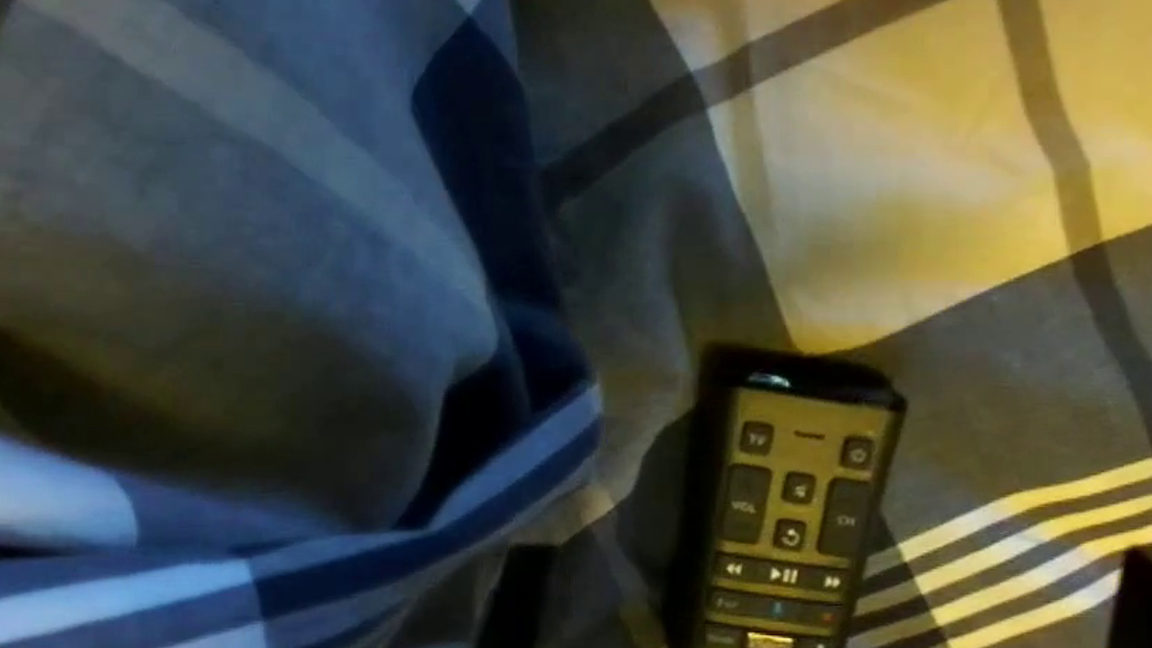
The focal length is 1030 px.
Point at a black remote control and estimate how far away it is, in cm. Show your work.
Position in the image: (800, 417)
Edge pixels: (678, 558), (852, 601)
Size in pixels = sqrt((852 - 678)^2 + (601 - 558)^2) = 179 px
True size: about 4.7 cm
Distance from the camera = focal length * true size / size in pixels = 1030 * 4.7 / 179 = 27.0 cm
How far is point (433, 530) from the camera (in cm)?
15.5
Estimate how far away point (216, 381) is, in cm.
14.3
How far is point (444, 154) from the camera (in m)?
0.196
